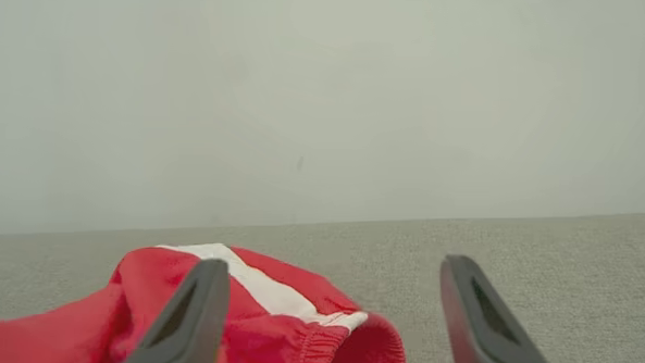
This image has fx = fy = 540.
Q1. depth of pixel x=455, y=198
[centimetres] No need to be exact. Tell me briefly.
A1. The estimated depth of pixel x=455, y=198 from the camera is 62 cm.

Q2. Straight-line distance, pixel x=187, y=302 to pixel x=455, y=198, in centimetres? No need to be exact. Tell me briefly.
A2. The direct distance between pixel x=187, y=302 and pixel x=455, y=198 works out to 55 cm.

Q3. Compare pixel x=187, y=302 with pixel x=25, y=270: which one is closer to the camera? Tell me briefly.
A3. Of pixel x=187, y=302 and pixel x=25, y=270, the lower depth value goes to pixel x=187, y=302.

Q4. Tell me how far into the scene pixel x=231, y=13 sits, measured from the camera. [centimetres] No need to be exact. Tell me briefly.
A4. From the viewpoint of this photo, pixel x=231, y=13 is 60 cm away.

